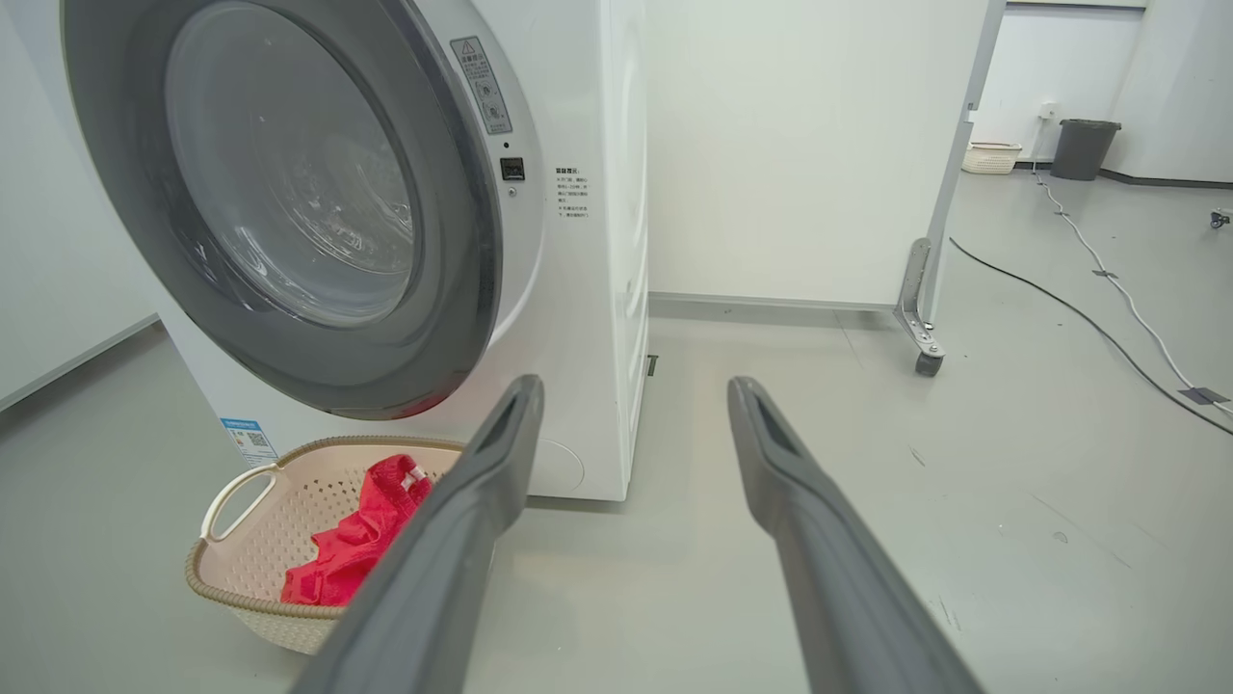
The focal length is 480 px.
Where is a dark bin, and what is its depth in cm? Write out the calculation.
Pixel: (1085, 141)
Opposite edges: (1059, 144), (1106, 154)
Apparent size = √((1106 - 1059)² + (154 - 144)²) = 48 px
Actual size ≈ 24.3 cm
Distance from the camera = focal length × actual size / apparent size = 480 × 24.3 / 48 = 243.0 cm
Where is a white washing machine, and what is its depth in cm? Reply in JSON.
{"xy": [335, 247], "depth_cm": 52.4}
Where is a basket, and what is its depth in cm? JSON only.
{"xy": [242, 560], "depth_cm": 48.8}
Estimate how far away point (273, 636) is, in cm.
43.4
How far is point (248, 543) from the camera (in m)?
0.501
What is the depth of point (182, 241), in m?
0.479
